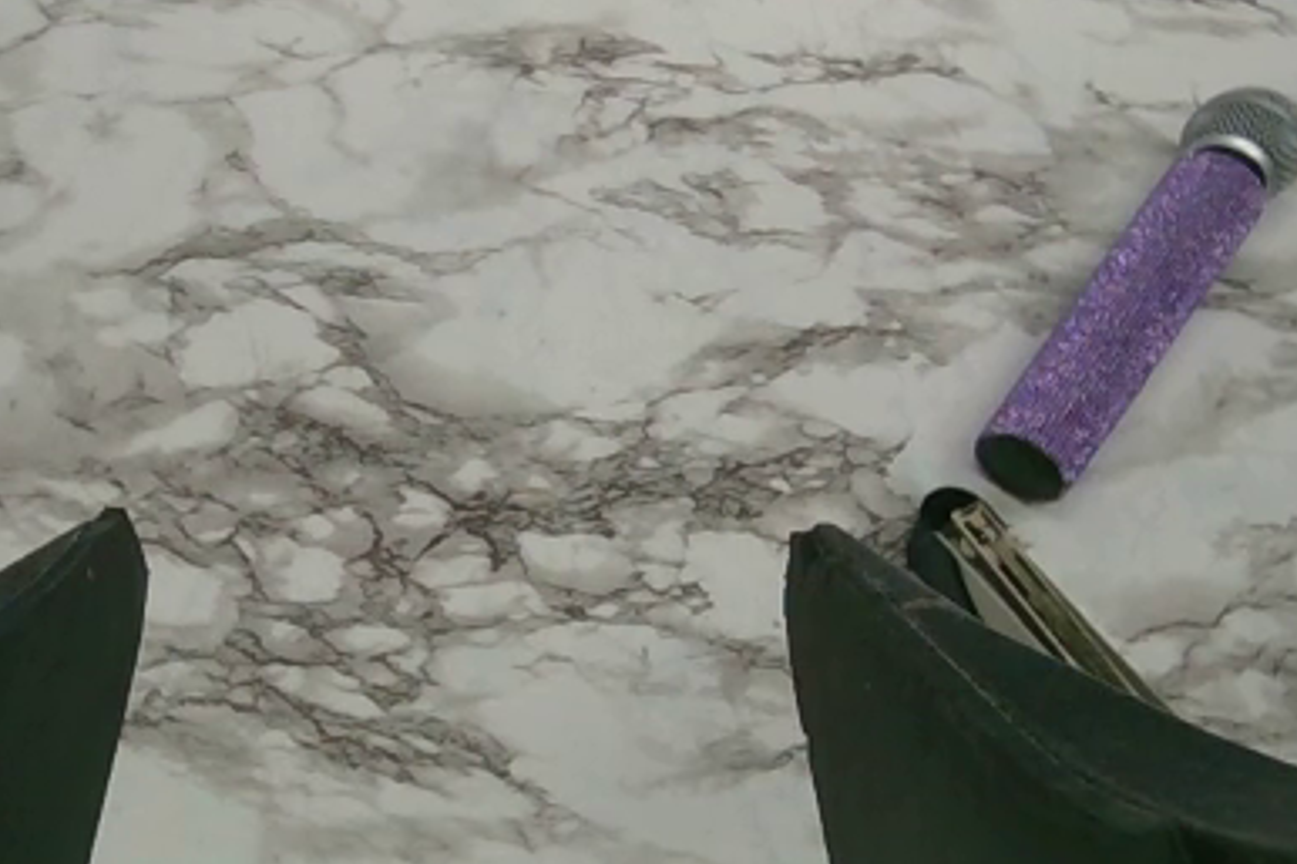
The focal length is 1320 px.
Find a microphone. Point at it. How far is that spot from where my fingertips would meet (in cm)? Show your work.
Where the fingertips would meet: at (459, 555), depth ≈ 14.9 cm
Microphone: at (1241, 146), depth ≈ 54.7 cm
Ahead = object depth - fingertip depth = 54.7 - 14.9 = 39.8 cm
Right of the fingertips ≈ 31.0 cm
Down from the fingertips ≈ -12.0 cm
Straight-line distance = √(ahead² + right² + down²) = √(39.8² + 31.0² + (-12.0)²) = 51.9 cm
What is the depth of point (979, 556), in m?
0.438
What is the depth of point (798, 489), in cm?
48.1
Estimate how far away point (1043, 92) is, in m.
0.619
